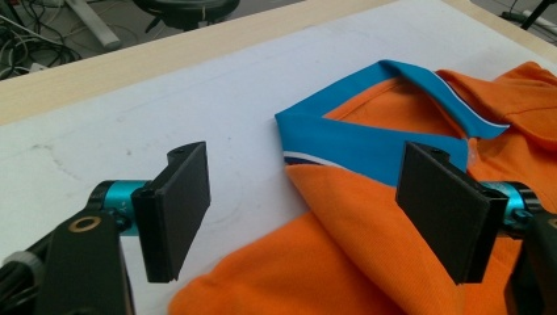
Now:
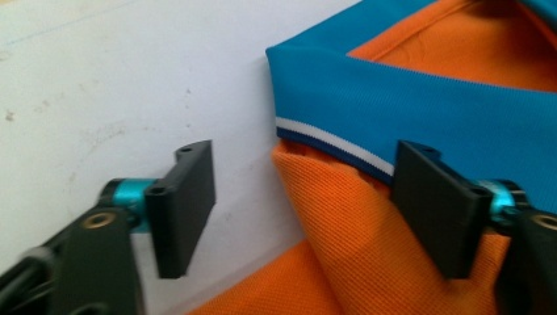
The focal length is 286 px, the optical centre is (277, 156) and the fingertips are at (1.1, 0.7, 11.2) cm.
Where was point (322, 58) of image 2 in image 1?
[308, 119]
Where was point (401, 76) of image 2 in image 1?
[353, 129]
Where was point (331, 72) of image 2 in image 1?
[314, 127]
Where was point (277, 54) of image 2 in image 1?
[282, 117]
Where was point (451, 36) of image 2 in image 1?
[384, 105]
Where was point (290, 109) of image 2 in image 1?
[292, 146]
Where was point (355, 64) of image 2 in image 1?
[328, 122]
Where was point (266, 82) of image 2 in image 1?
[276, 132]
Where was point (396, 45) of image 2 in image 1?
[350, 111]
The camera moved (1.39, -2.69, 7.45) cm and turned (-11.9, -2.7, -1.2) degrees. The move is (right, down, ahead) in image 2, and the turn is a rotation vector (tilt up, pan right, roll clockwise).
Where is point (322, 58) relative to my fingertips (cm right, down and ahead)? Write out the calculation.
Match in image 1: (308, 119)
Lens distortion: small
Corrected for the turn = (308, 119) rotated by (11.9, 2.7, 1.2) degrees = (325, 56)
Parallax in x = 325 - 322 = 3 px, too small to triangulate
Depth ≈ 11.8 cm
Right of the camera = (x - centre x) · depth / focal length = (322 - 277) · 11.8 / 286 = 1.9 cm
Down from the camera = (y - centre y) · depth / focal length = (58 - 156) · 11.8 / 286 = -4.0 cm
From the fingertips = (right, down, depth) - fingertips = (1.9, -4.0, 11.8) - (1.1, 0.7, 11.2) = (0.8, -4.7, 0.6) cm
Between the fingers? no
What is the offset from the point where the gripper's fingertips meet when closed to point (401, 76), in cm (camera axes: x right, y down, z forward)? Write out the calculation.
Match in image 1: (353, 129)
Lens distortion: small
Corrected for the turn = (353, 129) rotated by (11.9, 2.7, 1.2) degrees = (372, 68)
Parallax in x = 372 - 401 = -29 px
Pixels from centre = 372 - 277 = 95 px
Depth = (focal length · move right - pixels from centre · move ahead) / parallax = (286 · 1.39 - 95 · 7.45) / (-29) = (397.54 - 707.75) / (-29) = -310.21 / (-29) = 10.7 cm
Right of the camera = (x - centre x) · depth / focal length = (401 - 277) · 10.7 / 286 = 4.6 cm
Down from the camera = (y - centre y) · depth / focal length = (76 - 156) · 10.7 / 286 = -3.0 cm
From the fingertips = (right, down, depth) - fingertips = (4.6, -3.0, 10.7) - (1.1, 0.7, 11.2) = (3.5, -3.7, -0.5) cm
Between the fingers? no
